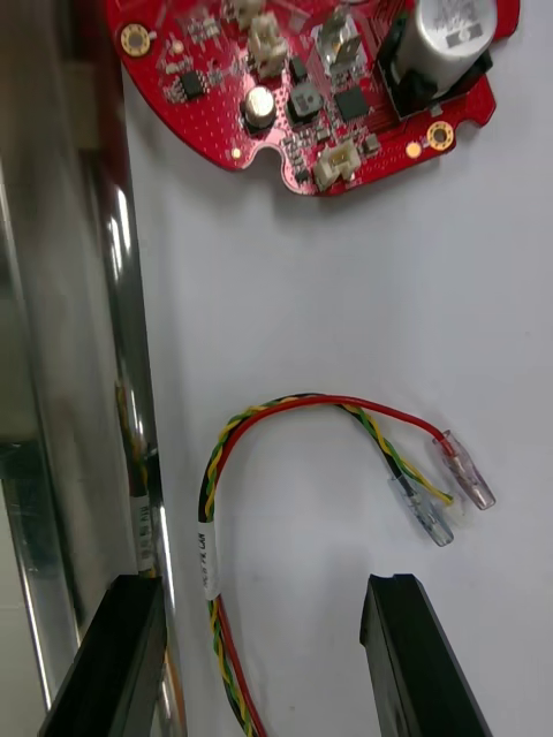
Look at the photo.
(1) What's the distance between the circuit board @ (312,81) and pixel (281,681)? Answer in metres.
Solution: 0.159 metres
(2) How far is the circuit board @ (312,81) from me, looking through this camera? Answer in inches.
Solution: Its depth is about 3.8 inches.
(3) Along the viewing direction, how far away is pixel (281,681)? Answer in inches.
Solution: Approximately 5.2 inches.
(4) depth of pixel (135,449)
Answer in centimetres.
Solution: 11.6 centimetres from the camera.
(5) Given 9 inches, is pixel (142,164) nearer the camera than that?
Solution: Yes.
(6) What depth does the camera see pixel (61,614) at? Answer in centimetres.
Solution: 10.1 centimetres from the camera.
